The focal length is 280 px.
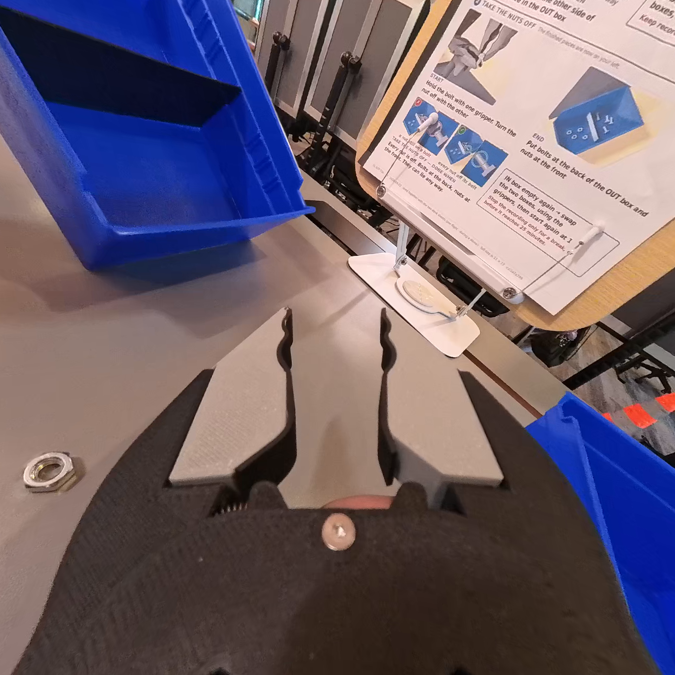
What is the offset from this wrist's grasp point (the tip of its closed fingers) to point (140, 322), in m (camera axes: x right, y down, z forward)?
(-0.154, 0.003, 0.069)

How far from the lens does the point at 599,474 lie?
246mm

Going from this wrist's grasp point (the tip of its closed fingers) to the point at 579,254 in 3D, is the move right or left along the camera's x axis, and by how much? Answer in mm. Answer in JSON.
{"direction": "right", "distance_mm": 232}

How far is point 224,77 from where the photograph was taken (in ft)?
0.990

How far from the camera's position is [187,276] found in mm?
278

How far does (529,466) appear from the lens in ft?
0.212

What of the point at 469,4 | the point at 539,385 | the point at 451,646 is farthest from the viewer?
the point at 539,385

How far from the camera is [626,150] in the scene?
24.4cm

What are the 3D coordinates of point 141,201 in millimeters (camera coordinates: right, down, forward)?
(-181, -125, 262)

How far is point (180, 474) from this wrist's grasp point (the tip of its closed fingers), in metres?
0.106

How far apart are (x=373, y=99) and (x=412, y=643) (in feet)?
3.069

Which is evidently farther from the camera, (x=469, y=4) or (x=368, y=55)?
(x=368, y=55)

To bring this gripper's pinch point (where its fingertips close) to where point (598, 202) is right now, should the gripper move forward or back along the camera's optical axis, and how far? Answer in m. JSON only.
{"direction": "forward", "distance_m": 0.107}

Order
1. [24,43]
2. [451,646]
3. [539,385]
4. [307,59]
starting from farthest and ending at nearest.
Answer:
[307,59] > [539,385] > [24,43] > [451,646]

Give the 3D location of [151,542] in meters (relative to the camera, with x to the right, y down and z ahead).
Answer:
(-0.034, 0.037, 0.052)

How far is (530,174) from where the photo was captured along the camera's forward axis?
280 millimetres

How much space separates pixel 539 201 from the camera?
0.281m

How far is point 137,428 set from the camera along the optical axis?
17.3 centimetres

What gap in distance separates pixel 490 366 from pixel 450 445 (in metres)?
0.415

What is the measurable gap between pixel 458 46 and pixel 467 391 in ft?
1.275

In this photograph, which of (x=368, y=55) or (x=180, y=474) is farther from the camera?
(x=368, y=55)

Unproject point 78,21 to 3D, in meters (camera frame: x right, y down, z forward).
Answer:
(-0.231, -0.282, 0.252)

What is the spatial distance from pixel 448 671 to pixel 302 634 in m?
0.019

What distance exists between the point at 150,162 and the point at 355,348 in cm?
27.6

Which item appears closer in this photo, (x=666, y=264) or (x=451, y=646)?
(x=451, y=646)

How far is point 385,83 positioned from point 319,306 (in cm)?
68.6

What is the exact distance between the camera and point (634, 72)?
9.17 inches
